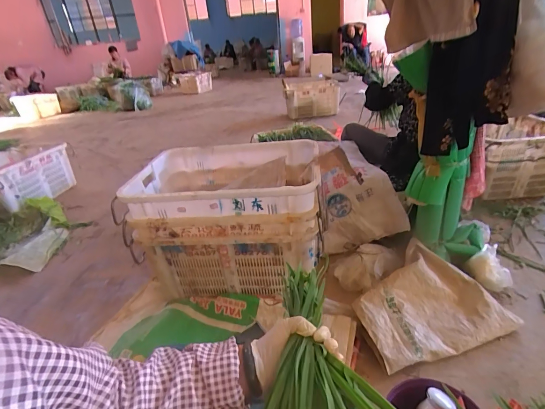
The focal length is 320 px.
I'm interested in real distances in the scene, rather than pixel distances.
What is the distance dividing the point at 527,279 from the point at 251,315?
112.9cm

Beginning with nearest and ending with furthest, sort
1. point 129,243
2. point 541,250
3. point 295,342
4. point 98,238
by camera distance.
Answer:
1. point 295,342
2. point 129,243
3. point 541,250
4. point 98,238

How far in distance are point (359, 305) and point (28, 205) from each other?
2.13 metres

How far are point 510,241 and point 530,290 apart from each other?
0.36 m

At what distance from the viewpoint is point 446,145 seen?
1.13 meters

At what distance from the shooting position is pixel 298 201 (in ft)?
3.23

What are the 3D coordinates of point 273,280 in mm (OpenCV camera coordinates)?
(3, 281, 1174)

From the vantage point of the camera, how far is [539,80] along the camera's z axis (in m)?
0.85

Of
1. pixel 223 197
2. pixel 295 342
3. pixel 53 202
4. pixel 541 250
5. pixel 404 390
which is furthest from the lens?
pixel 53 202

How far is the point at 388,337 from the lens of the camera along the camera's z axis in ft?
3.36

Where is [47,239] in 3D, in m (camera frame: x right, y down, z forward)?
(-1.260, 0.195, 1.772)

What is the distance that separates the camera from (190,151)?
4.524 feet

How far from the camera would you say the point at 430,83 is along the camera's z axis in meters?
1.12

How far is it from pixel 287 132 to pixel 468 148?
122.4 cm

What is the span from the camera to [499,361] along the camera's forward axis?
38.36 inches

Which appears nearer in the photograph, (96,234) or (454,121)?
(454,121)

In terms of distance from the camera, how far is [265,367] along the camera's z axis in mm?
437

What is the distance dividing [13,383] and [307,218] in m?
0.86

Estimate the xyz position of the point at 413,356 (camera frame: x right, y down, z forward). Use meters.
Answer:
(0.424, 0.459, 0.958)

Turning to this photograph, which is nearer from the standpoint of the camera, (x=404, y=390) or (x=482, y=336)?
(x=404, y=390)

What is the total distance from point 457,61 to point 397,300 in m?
0.81

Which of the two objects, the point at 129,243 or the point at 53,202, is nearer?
the point at 129,243

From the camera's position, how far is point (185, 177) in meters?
1.42
